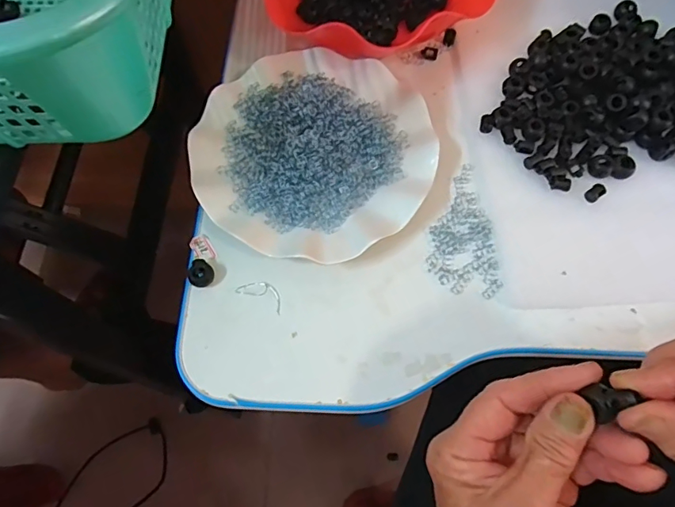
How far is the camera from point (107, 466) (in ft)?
2.739

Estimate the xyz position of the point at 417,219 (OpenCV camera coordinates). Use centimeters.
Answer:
(6.1, -2.5, 36.1)

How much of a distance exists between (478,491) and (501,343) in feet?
0.398

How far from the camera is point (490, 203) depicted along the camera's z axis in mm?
361

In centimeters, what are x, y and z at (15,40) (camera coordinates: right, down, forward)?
(-11.8, -7.8, 17.5)

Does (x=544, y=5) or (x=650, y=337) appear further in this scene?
(x=544, y=5)

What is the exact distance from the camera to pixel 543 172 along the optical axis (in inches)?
14.11

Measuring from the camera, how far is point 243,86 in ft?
1.270

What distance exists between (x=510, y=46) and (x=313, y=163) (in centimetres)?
21.3

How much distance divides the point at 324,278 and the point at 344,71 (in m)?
0.180

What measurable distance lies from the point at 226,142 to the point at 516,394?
271 millimetres

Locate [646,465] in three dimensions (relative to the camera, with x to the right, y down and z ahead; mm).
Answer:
(134, 92, 207)

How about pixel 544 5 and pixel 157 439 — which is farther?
pixel 157 439

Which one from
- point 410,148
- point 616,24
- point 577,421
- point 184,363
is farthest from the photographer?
point 616,24

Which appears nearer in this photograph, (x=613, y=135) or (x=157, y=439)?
(x=613, y=135)

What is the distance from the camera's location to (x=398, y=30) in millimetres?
430

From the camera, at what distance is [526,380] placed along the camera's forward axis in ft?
0.762

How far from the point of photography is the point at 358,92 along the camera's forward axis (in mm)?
392

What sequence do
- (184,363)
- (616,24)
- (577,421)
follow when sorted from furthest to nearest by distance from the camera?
1. (616,24)
2. (184,363)
3. (577,421)

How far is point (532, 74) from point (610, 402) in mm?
284

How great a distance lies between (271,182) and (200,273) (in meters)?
0.084

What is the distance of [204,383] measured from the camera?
315 mm

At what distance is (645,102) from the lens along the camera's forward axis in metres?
0.361
